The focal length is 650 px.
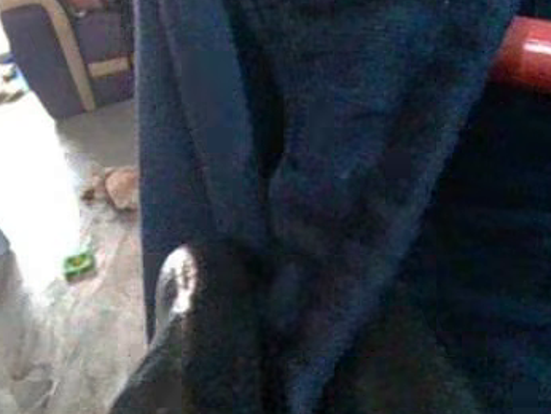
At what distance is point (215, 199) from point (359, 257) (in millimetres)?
31

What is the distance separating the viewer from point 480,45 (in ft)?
0.260

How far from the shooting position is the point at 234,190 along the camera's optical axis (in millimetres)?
89

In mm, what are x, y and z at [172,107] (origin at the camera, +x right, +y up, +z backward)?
(-17, 16, -104)

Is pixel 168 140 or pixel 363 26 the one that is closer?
pixel 363 26

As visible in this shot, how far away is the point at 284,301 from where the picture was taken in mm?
69

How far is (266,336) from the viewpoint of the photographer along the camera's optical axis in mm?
66

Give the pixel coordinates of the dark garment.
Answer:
(392, 167)

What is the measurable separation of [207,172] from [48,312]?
1315mm

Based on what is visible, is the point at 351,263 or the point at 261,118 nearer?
the point at 351,263

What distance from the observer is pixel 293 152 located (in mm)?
81

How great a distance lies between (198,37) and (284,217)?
0.034 meters

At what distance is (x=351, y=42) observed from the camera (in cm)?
8.3

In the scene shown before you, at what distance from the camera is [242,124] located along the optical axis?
0.090 m

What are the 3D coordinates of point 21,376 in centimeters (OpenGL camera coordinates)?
(-47.6, -31.8, -115.6)

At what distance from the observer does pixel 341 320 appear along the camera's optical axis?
0.064 metres

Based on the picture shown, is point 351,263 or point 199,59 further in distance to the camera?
point 199,59
